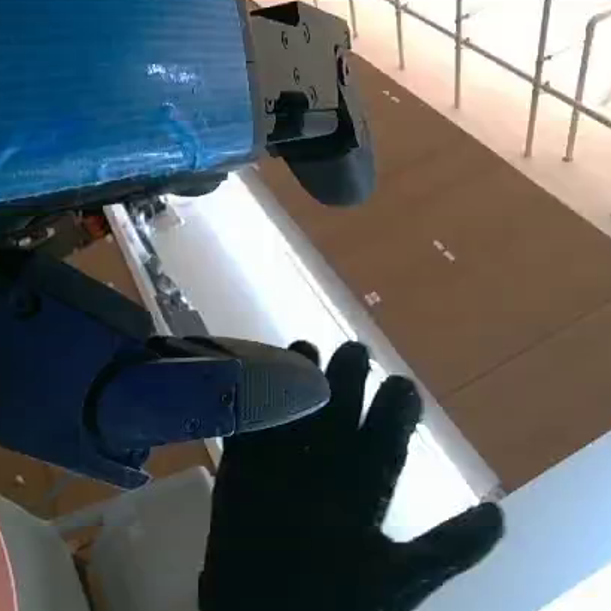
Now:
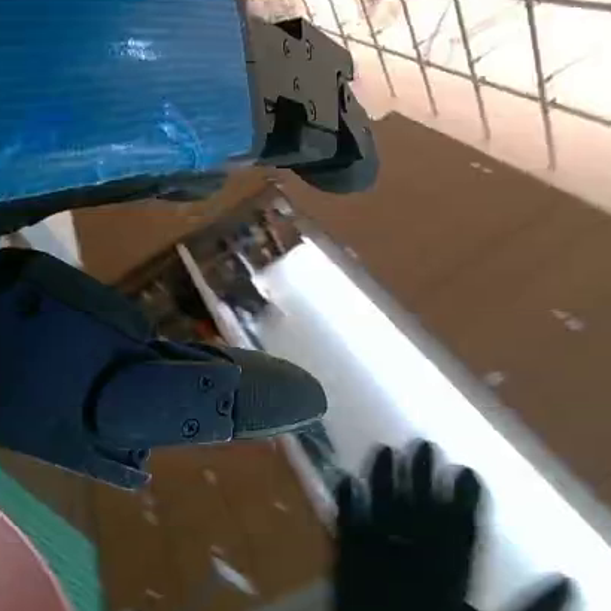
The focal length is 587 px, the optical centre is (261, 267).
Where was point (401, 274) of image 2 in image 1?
[299, 192]
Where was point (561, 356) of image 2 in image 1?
[433, 284]
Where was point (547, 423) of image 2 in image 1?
[411, 344]
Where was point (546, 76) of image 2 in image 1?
[464, 13]
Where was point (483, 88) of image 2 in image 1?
[404, 16]
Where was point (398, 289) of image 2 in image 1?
[294, 206]
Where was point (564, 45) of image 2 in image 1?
out of view
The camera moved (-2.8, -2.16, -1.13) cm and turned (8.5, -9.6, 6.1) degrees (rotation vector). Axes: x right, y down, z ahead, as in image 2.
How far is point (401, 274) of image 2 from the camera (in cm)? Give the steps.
Same point in image 1: (299, 192)
Lens distortion: small
Corrected for the turn = (299, 192) rotated by (-8.5, 9.6, -6.1) degrees = (395, 270)
Disparity in x = 395 - 401 = -6 px, too small to triangulate
Depth by eye ≈ 244.3 cm
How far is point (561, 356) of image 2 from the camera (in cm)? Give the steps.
Same point in image 1: (433, 284)
Lens distortion: small
Corrected for the turn = (433, 284) rotated by (-8.5, 9.6, -6.1) degrees = (555, 351)
Disparity in x = 555 - 561 = -6 px, too small to triangulate
Depth by eye ≈ 183.6 cm
